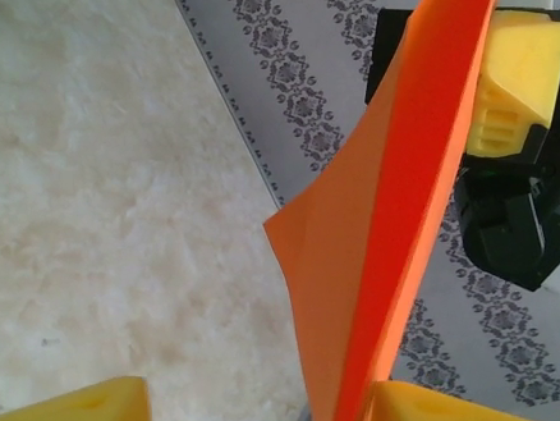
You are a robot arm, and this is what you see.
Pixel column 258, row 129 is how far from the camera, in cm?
81.0 cm
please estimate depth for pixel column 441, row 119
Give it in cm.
9.0 cm
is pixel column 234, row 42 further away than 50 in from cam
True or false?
false
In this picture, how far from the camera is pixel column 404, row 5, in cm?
70.4 cm
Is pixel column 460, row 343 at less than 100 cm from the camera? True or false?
true
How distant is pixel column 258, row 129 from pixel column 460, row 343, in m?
0.461 m
